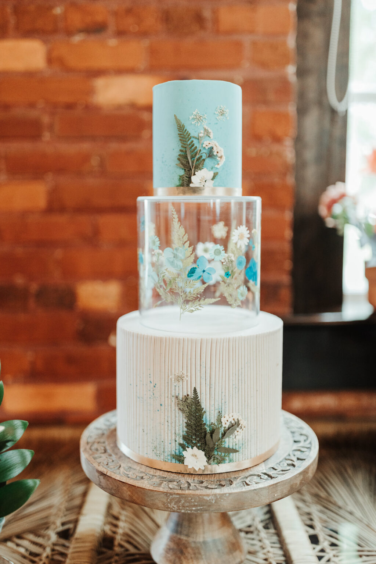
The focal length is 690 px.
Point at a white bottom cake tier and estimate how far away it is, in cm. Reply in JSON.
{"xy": [198, 395], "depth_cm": 83.4}
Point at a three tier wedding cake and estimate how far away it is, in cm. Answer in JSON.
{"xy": [198, 300], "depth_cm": 86.4}
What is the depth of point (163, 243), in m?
0.885
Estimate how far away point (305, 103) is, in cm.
126.4
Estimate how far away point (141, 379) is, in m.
0.859
